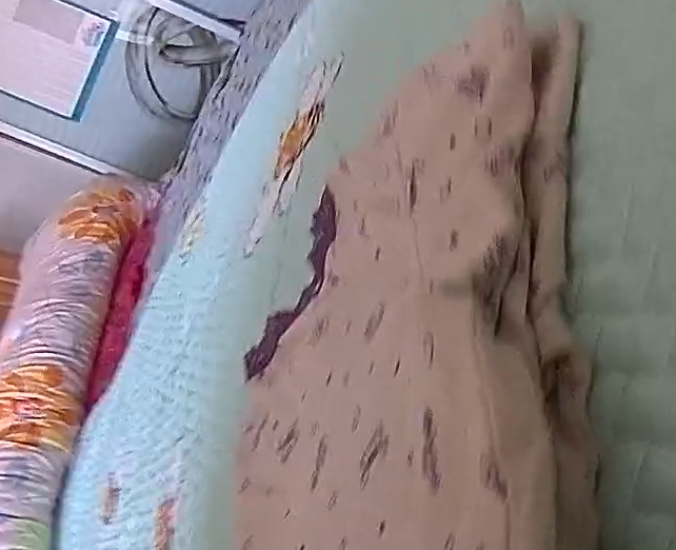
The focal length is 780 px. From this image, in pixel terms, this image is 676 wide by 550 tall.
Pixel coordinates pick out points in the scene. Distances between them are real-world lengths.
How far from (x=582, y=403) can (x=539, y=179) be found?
84 millimetres

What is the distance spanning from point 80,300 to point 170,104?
1.380 m

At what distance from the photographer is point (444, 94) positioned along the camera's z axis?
0.900ft

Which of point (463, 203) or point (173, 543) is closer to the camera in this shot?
point (463, 203)

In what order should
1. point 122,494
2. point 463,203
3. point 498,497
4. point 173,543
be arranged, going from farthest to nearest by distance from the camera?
point 122,494 → point 173,543 → point 463,203 → point 498,497

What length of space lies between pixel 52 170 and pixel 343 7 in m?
2.335

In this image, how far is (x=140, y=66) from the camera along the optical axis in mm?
2682

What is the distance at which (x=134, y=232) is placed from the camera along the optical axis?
5.901 ft

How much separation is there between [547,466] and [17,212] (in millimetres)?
2666

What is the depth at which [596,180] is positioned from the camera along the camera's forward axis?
216 millimetres

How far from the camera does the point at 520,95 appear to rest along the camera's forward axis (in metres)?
0.252

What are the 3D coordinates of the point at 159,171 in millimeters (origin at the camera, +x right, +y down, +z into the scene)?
(-686, -401, 2932)

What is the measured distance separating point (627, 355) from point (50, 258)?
1.650 m

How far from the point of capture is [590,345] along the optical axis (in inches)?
7.34

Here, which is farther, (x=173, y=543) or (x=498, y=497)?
(x=173, y=543)

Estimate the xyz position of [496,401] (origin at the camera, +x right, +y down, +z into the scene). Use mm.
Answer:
(33, 26, 161)

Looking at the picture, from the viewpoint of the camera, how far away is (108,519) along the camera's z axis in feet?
3.052

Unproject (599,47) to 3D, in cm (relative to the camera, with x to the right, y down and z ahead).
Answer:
(8.3, -7.8, 24.5)

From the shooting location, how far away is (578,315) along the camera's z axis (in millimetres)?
193

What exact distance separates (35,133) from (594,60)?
9.475 ft

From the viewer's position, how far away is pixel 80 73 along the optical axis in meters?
2.679

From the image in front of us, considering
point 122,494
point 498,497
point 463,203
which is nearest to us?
point 498,497

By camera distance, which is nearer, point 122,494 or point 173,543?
point 173,543
